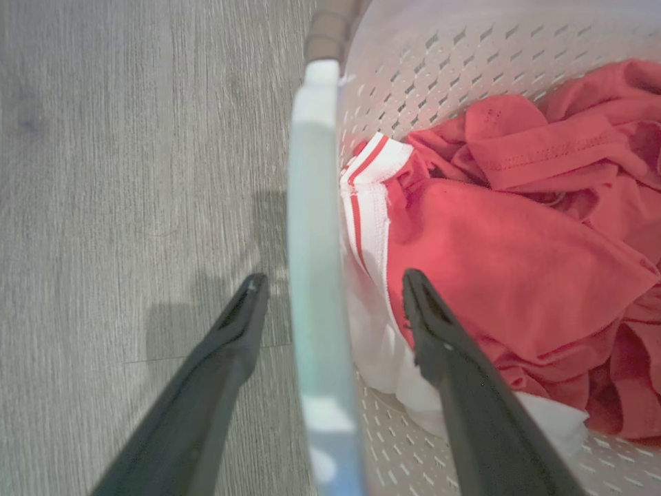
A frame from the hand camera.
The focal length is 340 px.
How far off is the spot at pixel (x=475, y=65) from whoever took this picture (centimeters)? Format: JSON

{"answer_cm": 15.5}

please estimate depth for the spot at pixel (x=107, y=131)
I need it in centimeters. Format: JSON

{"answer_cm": 22.4}

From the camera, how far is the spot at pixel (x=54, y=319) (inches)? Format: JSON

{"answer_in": 8.5}

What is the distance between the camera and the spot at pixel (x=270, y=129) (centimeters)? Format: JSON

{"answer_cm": 23.2}

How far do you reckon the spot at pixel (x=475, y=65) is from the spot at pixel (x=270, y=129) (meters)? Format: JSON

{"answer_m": 0.135}

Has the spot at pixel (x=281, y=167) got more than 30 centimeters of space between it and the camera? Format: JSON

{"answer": false}

